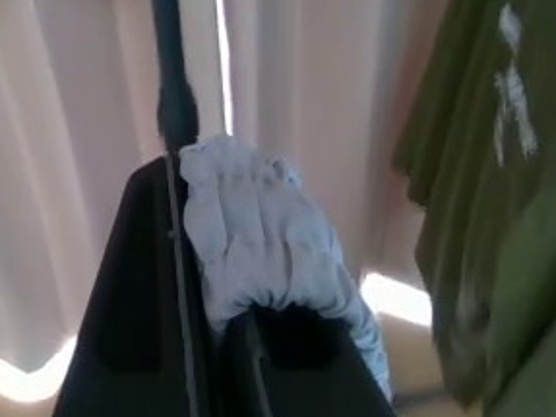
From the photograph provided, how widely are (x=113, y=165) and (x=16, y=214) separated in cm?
15.2

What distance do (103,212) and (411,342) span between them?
0.632 m

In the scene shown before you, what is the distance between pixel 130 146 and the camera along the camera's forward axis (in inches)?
30.64

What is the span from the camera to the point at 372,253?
1112 mm

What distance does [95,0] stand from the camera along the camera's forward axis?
62.1 centimetres

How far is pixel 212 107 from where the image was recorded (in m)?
0.749

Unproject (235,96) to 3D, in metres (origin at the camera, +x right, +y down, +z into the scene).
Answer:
(-0.052, -0.132, 0.744)

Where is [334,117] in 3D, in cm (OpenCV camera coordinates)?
(6.8, -11.8, 84.5)

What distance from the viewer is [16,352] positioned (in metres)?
1.004

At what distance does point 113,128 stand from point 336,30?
284 millimetres

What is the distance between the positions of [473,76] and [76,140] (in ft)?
1.415

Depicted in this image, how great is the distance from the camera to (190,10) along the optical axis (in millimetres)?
658

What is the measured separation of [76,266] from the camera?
2.937 ft

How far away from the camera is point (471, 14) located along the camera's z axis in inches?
25.11

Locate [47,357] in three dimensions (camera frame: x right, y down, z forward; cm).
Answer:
(-41.2, 27.0, 107.6)

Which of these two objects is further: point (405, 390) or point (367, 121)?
point (405, 390)

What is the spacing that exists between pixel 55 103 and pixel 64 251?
26.8 cm

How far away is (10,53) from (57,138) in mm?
126

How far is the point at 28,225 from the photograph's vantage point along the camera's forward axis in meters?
0.817

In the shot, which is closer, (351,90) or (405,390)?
(351,90)
